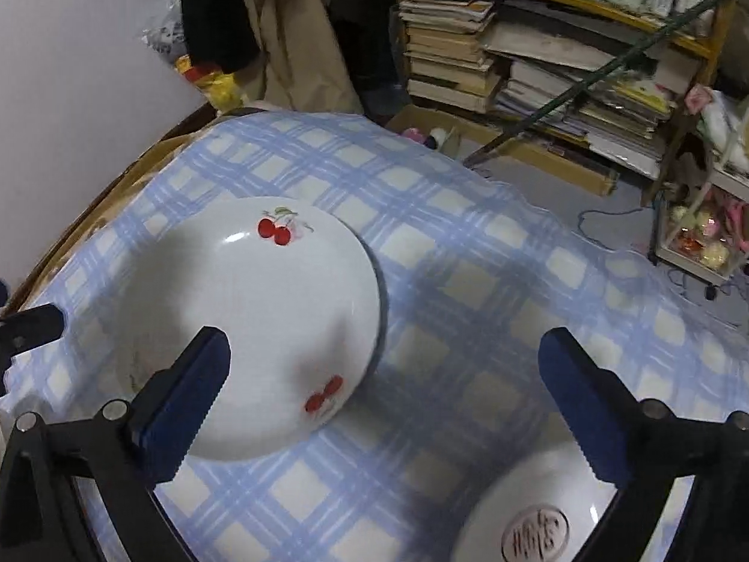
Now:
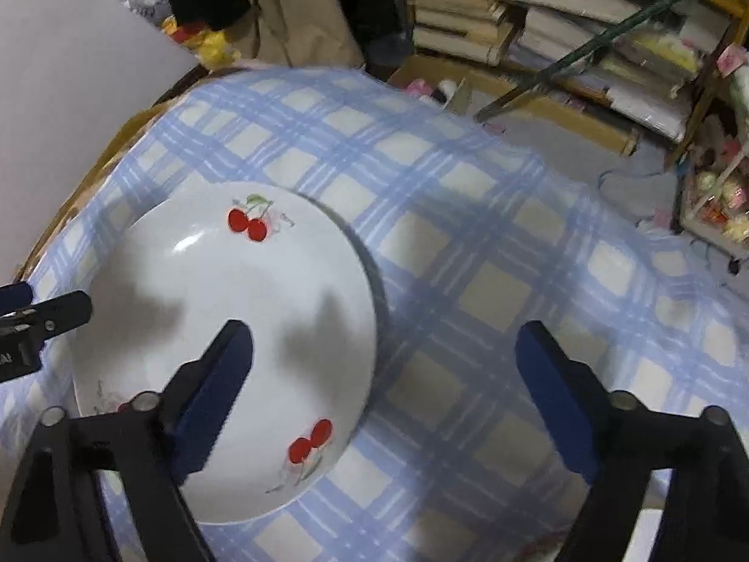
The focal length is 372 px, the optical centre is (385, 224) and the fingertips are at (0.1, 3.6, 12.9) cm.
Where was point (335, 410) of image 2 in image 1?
[344, 369]
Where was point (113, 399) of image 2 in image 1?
[146, 370]
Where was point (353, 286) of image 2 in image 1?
[361, 274]
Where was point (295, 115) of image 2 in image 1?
[311, 149]
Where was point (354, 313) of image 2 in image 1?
[361, 295]
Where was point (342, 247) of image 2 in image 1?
[352, 247]
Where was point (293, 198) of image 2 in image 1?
[313, 210]
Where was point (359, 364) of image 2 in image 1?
[364, 334]
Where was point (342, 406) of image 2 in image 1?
[350, 367]
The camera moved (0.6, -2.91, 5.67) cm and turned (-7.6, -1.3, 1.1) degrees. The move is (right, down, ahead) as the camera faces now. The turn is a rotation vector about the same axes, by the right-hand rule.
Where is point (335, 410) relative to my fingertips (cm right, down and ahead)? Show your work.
Match in image 1: (344, 369)
Lens distortion: too large to triangulate
Estimated depth ~ 15.1 cm
Right of the camera ~ -2.3 cm
Down from the camera ~ 8.3 cm
Offset = (right, down, depth) - fingertips = (-2.3, 8.3, 15.1) - (0.1, 3.6, 12.9) = (-2.4, 4.7, 2.2) cm
Between the fingers? no
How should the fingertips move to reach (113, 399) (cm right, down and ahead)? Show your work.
Match in image 1: (146, 370)
Lens distortion: too large to triangulate
Estimated depth ~ 15.8 cm
Right of the camera ~ -16.1 cm
Down from the camera ~ 10.3 cm
Offset = (right, down, depth) - fingertips = (-16.1, 10.3, 15.8) - (0.1, 3.6, 12.9) = (-16.2, 6.7, 2.9) cm
Between the fingers? no
